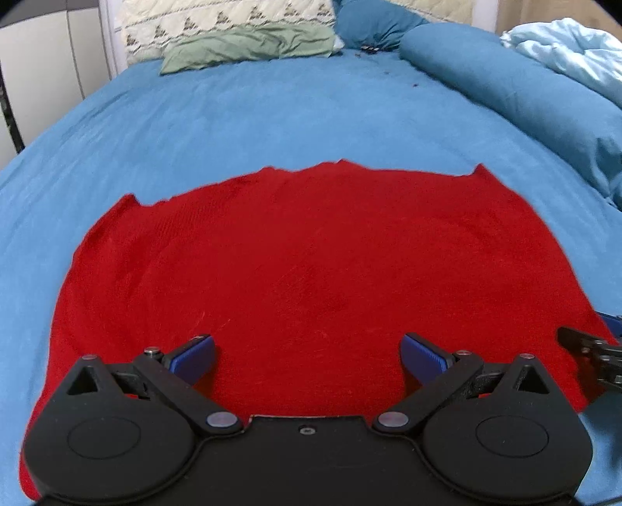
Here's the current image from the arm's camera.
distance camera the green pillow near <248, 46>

72.2 centimetres

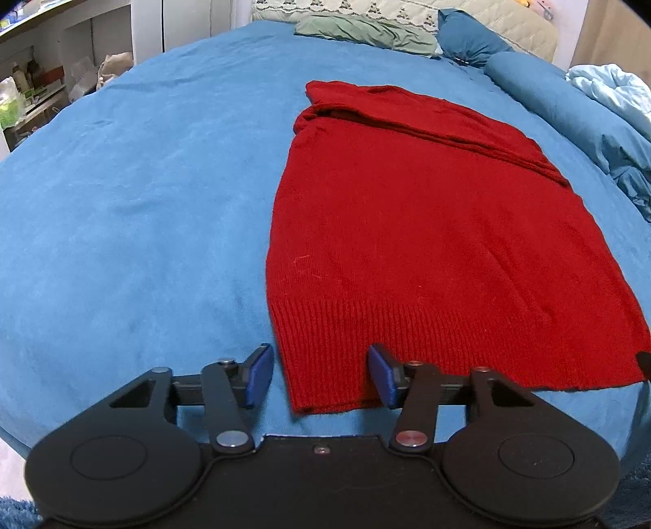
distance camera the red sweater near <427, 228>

22.6 centimetres

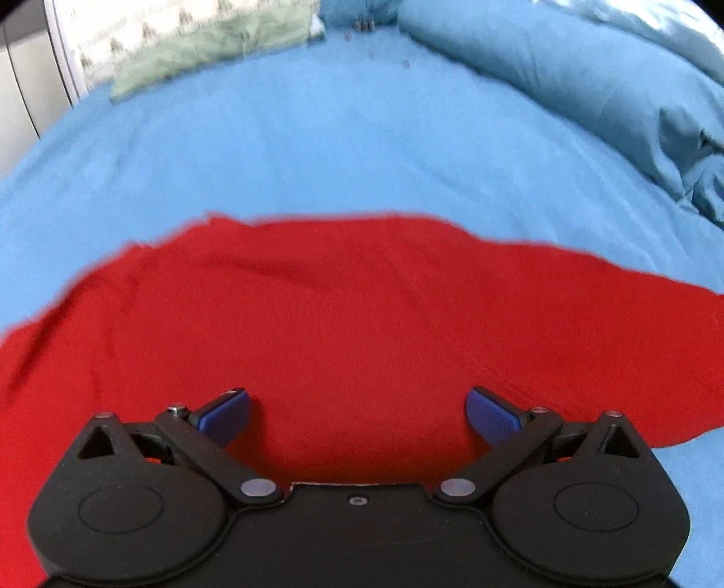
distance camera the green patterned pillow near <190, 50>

60.0 centimetres

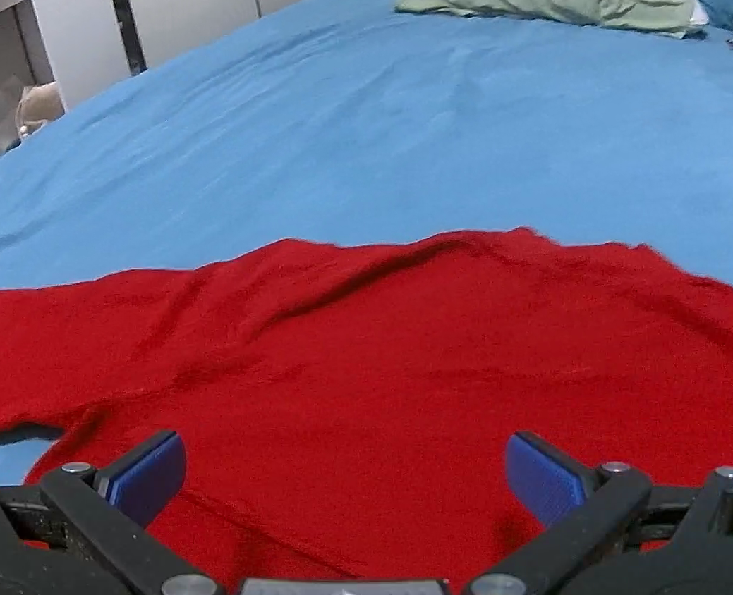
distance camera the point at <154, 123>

60.4 centimetres

